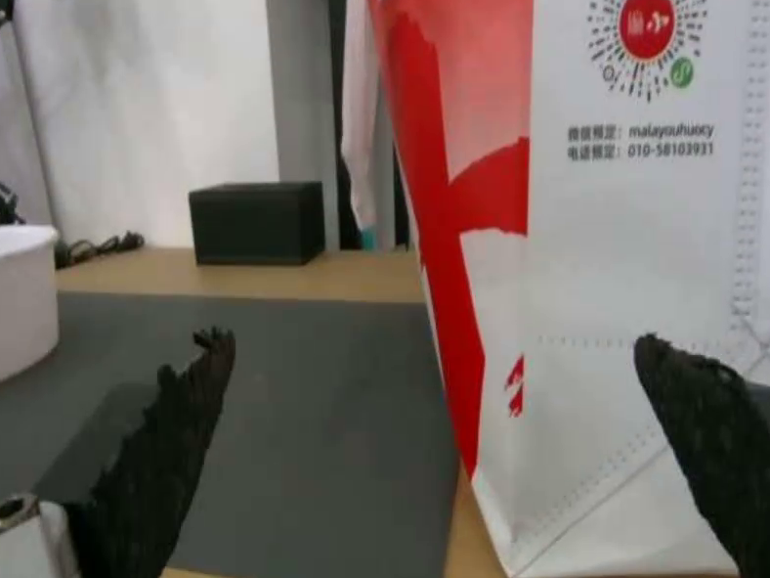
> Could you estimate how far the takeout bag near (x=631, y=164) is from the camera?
21.2 cm
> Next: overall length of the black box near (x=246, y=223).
22.3 cm
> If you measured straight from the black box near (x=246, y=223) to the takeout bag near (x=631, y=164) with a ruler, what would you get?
68.7 cm
